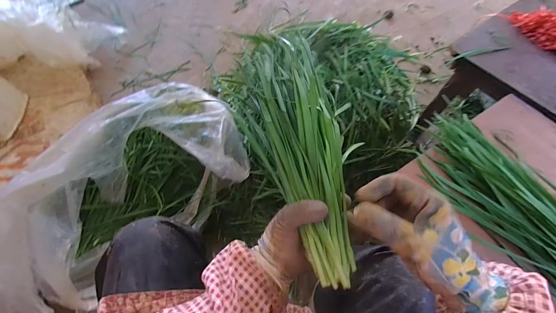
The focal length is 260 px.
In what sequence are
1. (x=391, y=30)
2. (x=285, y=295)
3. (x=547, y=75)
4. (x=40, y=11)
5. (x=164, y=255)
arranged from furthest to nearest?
1. (x=391, y=30)
2. (x=40, y=11)
3. (x=547, y=75)
4. (x=164, y=255)
5. (x=285, y=295)

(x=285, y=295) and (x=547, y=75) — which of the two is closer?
(x=285, y=295)

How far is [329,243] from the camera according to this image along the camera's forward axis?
29.6cm

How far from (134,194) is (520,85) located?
40.88 inches

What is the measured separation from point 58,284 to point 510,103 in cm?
109.7

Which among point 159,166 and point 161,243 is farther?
point 159,166

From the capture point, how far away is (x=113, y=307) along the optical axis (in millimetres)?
344

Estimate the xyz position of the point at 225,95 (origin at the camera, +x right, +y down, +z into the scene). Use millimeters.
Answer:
(-210, -243, 1050)

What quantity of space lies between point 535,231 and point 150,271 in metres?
0.611

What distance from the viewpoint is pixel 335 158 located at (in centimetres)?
32.6

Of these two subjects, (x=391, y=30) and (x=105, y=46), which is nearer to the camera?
(x=105, y=46)

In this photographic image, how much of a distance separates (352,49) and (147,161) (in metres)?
0.675

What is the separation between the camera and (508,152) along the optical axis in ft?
1.753

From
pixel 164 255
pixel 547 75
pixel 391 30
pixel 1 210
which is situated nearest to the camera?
pixel 164 255

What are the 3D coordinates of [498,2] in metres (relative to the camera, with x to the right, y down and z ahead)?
(1.226, -0.856, 1.454)

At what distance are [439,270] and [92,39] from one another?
1.363 m

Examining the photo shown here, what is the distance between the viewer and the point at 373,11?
1.370 metres

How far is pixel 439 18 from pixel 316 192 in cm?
155.2

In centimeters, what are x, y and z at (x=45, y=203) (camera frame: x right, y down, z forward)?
(-56.1, 11.5, 63.2)

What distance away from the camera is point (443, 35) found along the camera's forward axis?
132.6 centimetres

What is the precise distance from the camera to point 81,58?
1.055 meters

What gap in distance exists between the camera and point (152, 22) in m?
1.230

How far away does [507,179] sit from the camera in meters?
0.463
